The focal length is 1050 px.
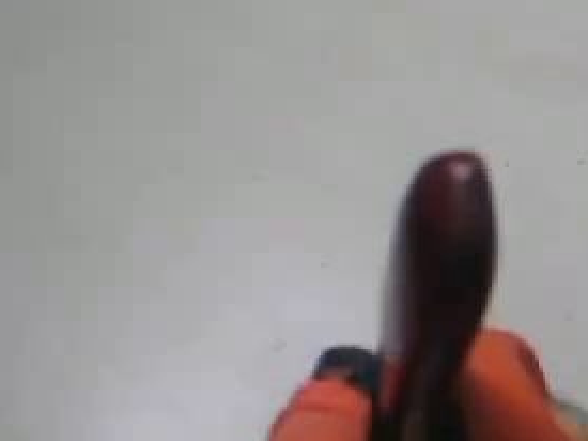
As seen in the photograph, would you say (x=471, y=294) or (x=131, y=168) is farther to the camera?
(x=131, y=168)

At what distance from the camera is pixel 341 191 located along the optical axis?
0.466 metres

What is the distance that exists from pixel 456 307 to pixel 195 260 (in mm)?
381

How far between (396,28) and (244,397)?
0.226 meters

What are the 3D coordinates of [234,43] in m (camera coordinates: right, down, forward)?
(-0.032, -0.094, 0.563)

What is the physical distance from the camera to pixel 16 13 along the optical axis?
63.2 centimetres

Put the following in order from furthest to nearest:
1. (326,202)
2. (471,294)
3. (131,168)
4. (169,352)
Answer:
(131,168) → (326,202) → (169,352) → (471,294)

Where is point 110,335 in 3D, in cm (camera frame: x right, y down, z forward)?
(-7.3, 4.5, 44.0)

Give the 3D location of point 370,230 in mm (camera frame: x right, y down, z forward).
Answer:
(32, 4, 445)

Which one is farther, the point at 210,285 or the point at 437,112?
the point at 437,112

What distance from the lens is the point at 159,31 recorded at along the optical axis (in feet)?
1.924

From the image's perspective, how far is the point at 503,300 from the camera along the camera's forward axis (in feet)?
1.325

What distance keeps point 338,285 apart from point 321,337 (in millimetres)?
25

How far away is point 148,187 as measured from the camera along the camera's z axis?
0.497 metres

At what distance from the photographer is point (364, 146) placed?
48.2cm

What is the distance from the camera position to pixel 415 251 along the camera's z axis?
7.9 cm

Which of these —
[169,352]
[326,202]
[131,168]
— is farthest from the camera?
[131,168]

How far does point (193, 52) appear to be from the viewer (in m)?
0.565

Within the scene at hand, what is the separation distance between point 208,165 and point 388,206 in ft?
0.309

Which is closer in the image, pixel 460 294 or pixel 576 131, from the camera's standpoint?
pixel 460 294

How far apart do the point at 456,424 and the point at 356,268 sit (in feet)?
1.101

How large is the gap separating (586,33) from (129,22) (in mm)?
255

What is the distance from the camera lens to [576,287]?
1.309 ft
